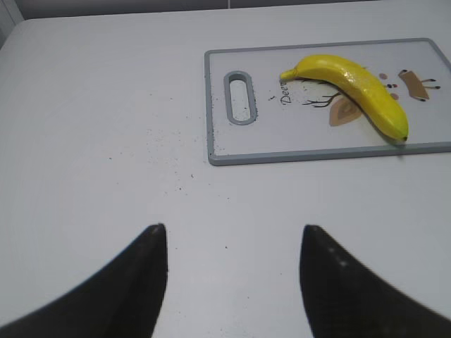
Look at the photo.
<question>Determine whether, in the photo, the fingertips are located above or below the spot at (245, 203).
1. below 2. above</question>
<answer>1</answer>
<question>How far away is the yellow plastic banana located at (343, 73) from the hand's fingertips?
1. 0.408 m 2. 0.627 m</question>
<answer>1</answer>
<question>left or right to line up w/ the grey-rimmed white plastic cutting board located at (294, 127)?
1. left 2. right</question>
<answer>2</answer>
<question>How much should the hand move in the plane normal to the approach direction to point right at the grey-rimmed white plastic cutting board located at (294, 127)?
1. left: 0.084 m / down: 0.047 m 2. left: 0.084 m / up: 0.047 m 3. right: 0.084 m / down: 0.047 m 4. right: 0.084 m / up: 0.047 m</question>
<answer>3</answer>
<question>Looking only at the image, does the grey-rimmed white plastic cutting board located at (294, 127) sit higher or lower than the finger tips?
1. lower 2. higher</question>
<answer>2</answer>
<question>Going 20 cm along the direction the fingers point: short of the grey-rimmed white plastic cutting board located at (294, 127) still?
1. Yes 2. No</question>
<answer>1</answer>
